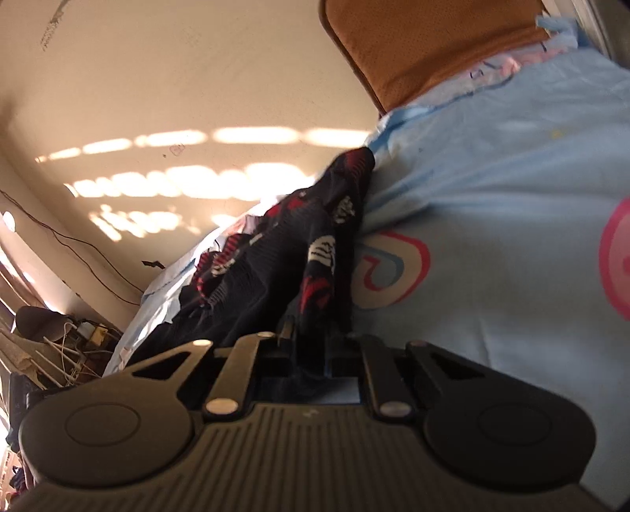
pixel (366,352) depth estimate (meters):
0.08
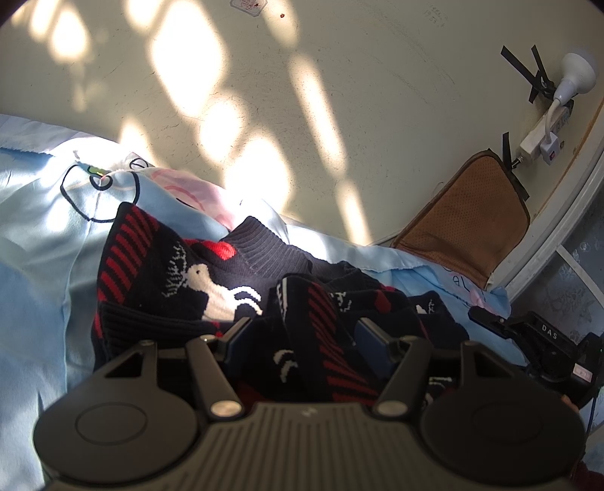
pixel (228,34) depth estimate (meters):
0.20
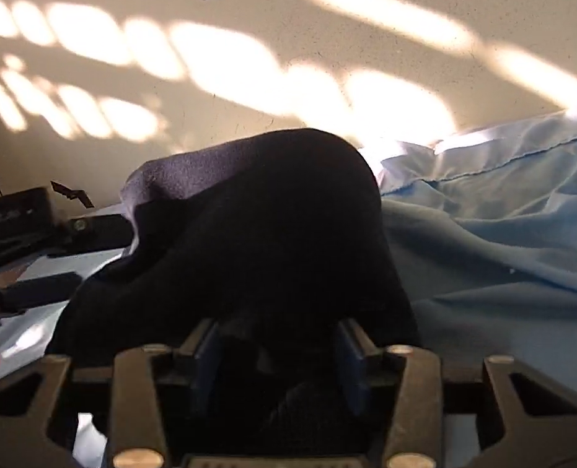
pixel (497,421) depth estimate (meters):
0.07
